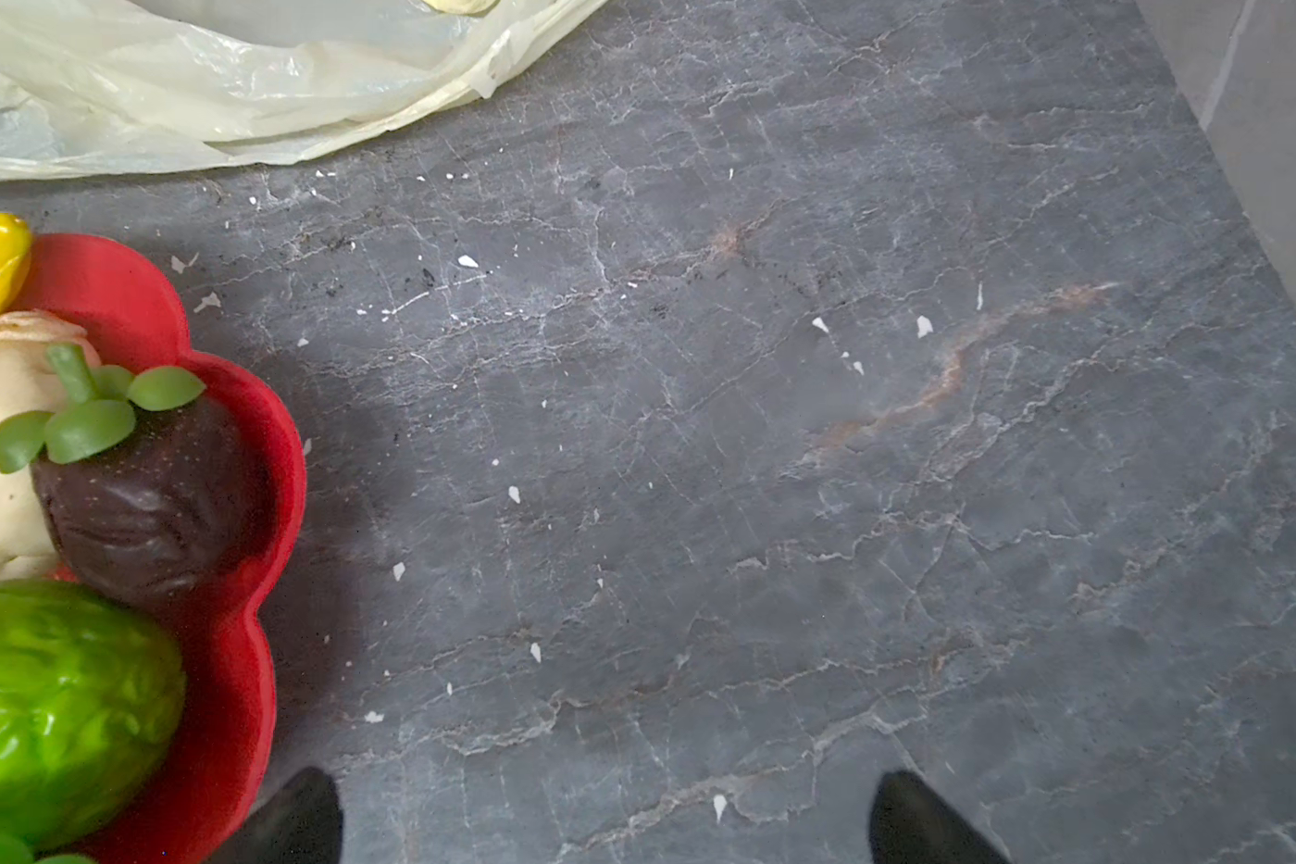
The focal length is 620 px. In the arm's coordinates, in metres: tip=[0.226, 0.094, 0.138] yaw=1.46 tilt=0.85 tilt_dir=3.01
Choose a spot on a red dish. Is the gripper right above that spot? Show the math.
Red dish: pixel (96, 284)
Where the gripper would land: (592, 747)
Error right in the picture ≈ -0.174 m
Error up in the picture ≈ 0.141 m
Picture right, in the arm's axes = (cos(yaw), sin(yaw)) = (cos(1.46), sin(1.46)) = (0.111, 0.994)
Picture up, in the arm's axes = (-sin(yaw), cos(yaw)) = (-0.994, 0.111)
Move = error right × picture right + error up × picture up = -0.174 × (0.111, 0.994) + 0.141 × (-0.994, 0.111) = (-0.159, -0.157) m
Target = tip + move = (0.226, 0.094) + (-0.159, -0.157) = (0.067, -0.063) m
Distance to move = √((-0.159)² + (-0.157)²) = 0.223 m
Lined up (within 0.02 m)? 0.223 ≥ 0.02, so no
